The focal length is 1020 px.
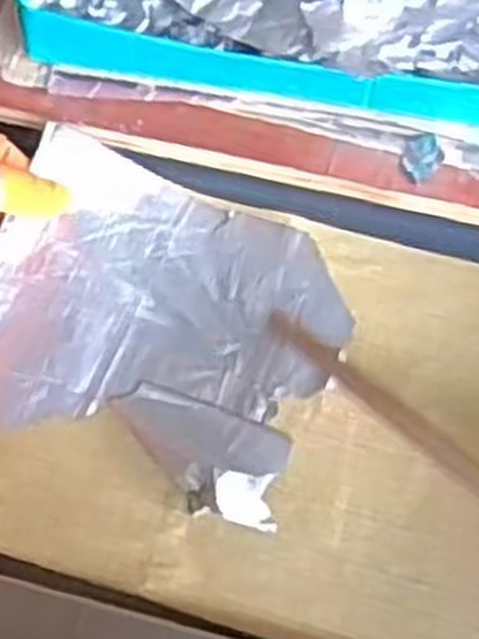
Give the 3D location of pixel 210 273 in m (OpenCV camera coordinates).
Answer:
(-0.013, -0.021, 0.462)

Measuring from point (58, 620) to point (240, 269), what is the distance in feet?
0.57

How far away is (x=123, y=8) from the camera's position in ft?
1.56

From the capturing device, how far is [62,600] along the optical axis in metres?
0.38

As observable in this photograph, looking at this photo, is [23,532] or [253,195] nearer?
[23,532]

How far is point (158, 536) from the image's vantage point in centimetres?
40.1

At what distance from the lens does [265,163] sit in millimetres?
469

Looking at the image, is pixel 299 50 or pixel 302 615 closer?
pixel 302 615

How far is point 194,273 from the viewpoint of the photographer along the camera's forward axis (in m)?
0.46

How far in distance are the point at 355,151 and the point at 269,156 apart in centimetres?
3.9

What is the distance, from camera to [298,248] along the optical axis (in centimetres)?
47.0

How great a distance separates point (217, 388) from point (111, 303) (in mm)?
61

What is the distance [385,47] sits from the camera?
17.85 inches

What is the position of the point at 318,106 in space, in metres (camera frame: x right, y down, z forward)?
(0.036, -0.098, 0.472)

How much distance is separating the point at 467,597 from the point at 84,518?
0.15m

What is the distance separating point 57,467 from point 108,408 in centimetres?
3.3

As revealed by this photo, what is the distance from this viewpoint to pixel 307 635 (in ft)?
1.26

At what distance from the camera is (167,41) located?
460 mm

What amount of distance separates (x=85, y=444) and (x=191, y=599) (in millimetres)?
78

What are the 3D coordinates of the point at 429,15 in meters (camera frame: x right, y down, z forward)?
(0.083, -0.134, 0.456)

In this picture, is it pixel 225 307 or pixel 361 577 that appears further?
pixel 225 307
